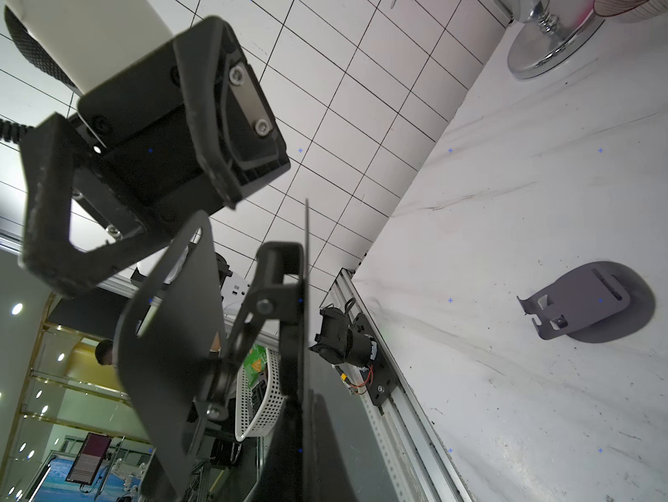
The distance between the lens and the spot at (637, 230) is 33.6 cm.
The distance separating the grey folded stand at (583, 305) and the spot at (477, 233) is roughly 19.7 cm.
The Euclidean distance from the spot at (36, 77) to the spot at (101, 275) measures 78.7 cm.
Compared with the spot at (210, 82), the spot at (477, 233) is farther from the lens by 41.6 cm.
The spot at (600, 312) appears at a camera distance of 31.5 cm.
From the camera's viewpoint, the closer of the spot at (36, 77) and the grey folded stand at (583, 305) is the grey folded stand at (583, 305).
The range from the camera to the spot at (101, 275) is 8.0 cm.
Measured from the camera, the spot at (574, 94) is 46.3 cm away.
